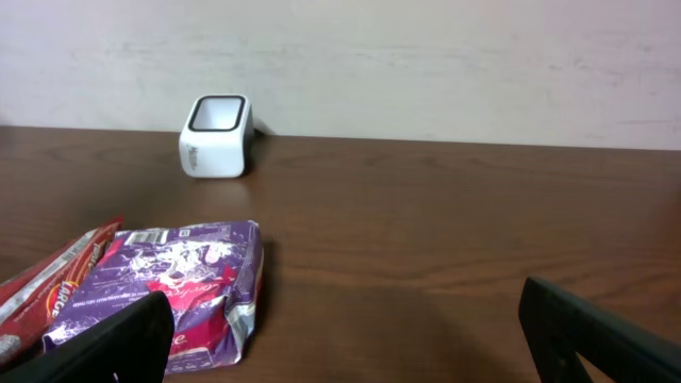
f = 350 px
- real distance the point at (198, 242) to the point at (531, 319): 0.242 meters
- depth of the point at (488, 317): 0.285 meters
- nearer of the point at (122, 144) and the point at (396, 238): the point at (396, 238)
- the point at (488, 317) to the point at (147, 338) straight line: 0.274 meters
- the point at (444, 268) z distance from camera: 0.333 meters
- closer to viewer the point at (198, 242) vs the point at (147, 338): the point at (147, 338)
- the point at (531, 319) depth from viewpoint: 0.091 meters
